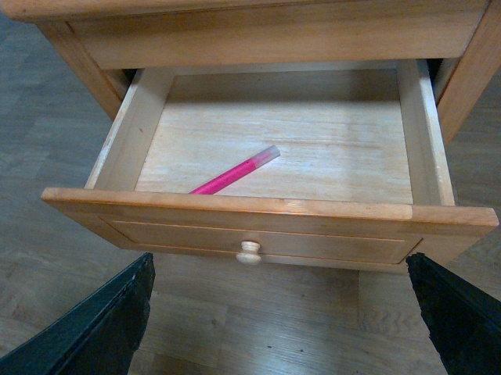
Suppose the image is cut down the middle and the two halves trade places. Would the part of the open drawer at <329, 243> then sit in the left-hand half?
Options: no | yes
yes
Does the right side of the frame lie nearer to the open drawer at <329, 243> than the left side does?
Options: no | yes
yes
